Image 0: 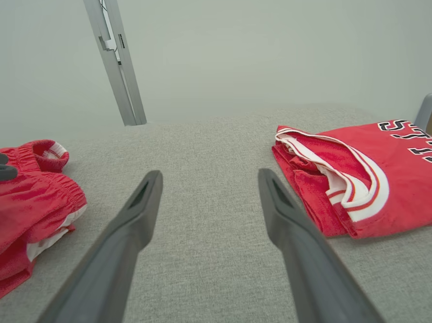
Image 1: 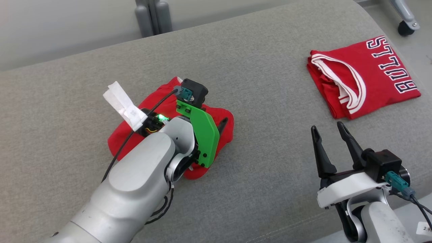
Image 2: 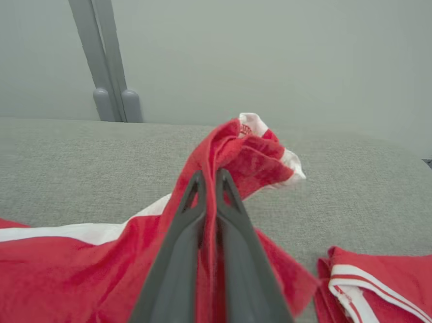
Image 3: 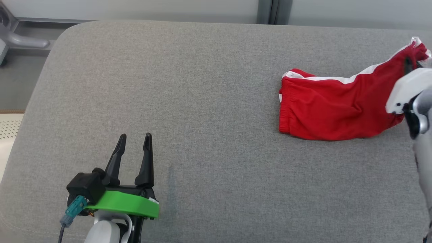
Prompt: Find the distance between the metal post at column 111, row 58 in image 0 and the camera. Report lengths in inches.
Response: 25.3

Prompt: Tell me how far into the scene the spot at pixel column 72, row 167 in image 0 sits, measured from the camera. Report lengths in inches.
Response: 13.0

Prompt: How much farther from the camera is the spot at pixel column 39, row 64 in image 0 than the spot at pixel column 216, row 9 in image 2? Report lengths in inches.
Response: 7.4

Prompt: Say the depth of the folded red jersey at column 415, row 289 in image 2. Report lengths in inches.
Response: 7.5

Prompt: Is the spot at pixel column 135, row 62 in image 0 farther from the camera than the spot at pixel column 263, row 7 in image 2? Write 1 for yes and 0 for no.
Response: 1

